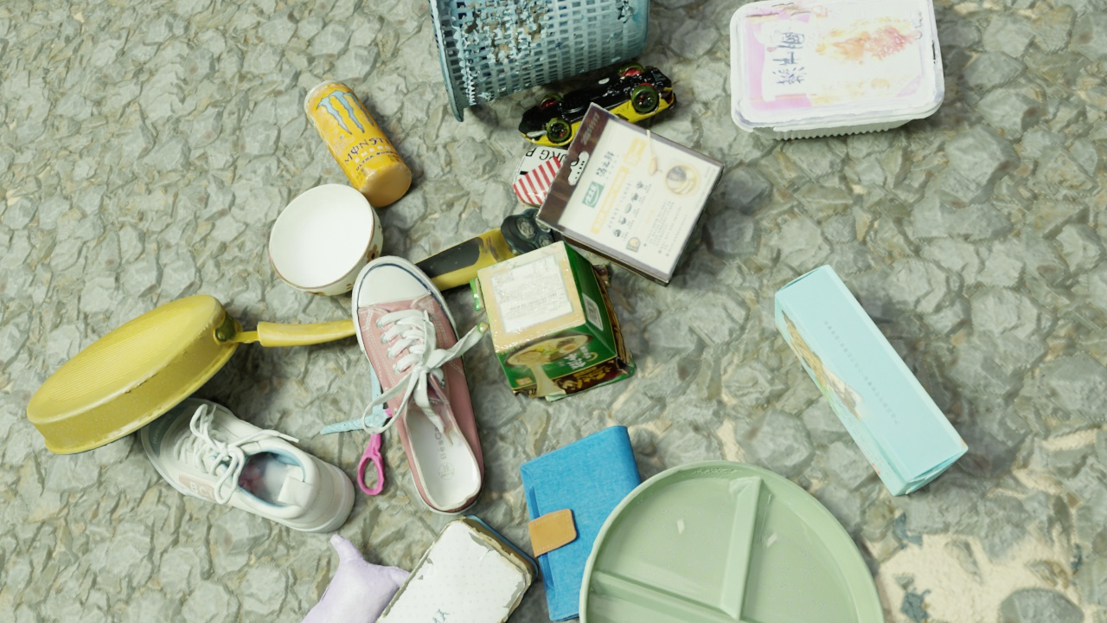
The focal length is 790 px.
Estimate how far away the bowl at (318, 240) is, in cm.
79.3
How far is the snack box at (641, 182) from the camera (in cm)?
68.5
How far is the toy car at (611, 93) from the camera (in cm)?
77.5
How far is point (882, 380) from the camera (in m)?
0.588
